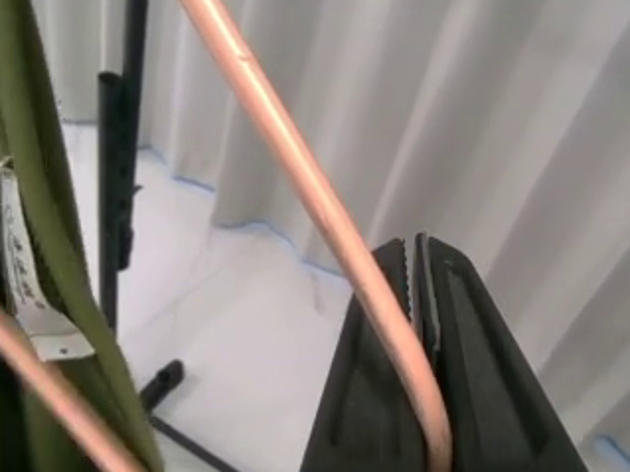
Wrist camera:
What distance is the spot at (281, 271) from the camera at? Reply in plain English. Depth: 1.61 m.
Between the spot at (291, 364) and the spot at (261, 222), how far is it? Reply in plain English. About 0.44 m.
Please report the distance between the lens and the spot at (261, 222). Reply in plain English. Its depth is about 1.69 m.
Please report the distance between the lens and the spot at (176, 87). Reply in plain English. Somewhere near 1.61 m.
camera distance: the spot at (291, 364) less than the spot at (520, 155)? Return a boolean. False
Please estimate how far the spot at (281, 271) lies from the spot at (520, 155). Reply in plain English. I'd say 0.67 m.
